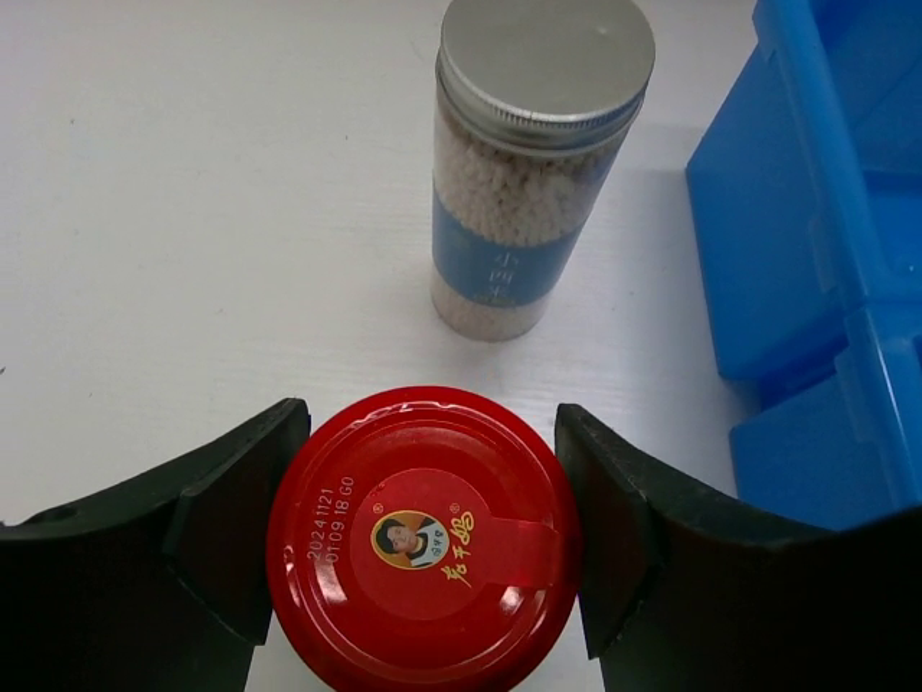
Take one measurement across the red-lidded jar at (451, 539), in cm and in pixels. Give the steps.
True span ≈ 6.0 cm
Edges: (268, 539), (579, 539)
Apparent span = 579 - 268 = 311 px
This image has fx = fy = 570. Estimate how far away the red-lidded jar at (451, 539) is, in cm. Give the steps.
Depth = focal length * true span / apparent span = 570 * 6.0 / 311 = 11.0 cm
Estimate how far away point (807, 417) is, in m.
0.203
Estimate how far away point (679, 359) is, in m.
0.278
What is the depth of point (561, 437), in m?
0.140
